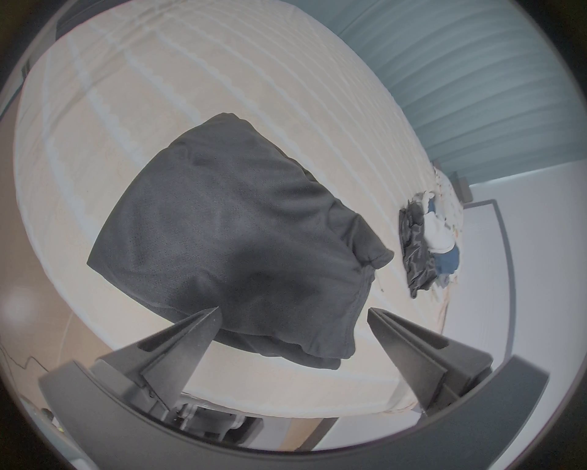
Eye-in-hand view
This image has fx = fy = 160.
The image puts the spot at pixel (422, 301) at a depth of 0.434 meters.
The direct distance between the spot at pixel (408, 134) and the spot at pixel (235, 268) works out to 0.994 meters.
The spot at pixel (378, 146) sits 0.361 meters from the camera.
